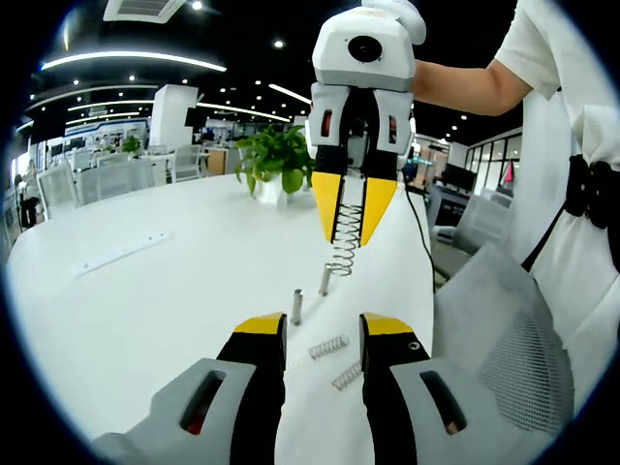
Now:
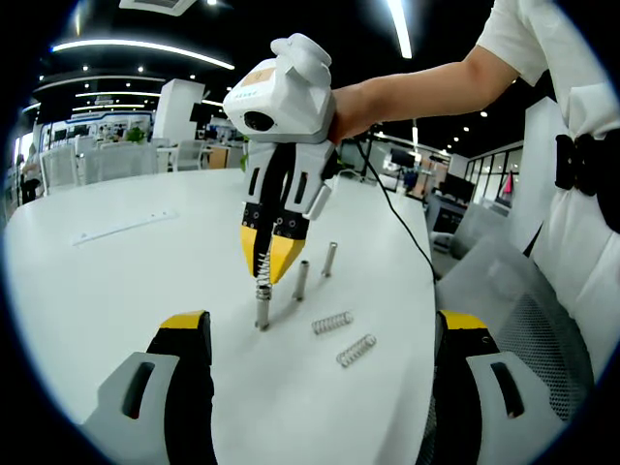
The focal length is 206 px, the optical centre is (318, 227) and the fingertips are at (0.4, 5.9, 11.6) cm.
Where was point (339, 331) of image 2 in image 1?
[335, 355]
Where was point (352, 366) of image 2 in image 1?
[346, 389]
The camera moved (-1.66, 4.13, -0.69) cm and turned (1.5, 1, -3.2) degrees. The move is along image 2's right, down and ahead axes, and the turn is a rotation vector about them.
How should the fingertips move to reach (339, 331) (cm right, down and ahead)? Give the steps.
Same point in image 1: (335, 355)
Lens distortion: too large to triangulate
Estimated depth ≈ 22.5 cm
Right of the camera ≈ 2.5 cm
Down from the camera ≈ 12.6 cm
Offset = (right, down, depth) - fingertips = (2.5, 12.6, 22.5) - (0.4, 5.9, 11.6) = (2.1, 6.7, 10.9) cm
Between the fingers? no
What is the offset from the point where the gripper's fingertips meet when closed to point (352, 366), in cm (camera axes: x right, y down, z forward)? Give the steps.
Same point in image 1: (346, 389)
Lens distortion: too large to triangulate
Estimated depth ≈ 17.8 cm
Right of the camera ≈ 3.5 cm
Down from the camera ≈ 14.6 cm
Offset = (right, down, depth) - fingertips = (3.5, 14.6, 17.8) - (0.4, 5.9, 11.6) = (3.1, 8.7, 6.2) cm
Between the fingers? no
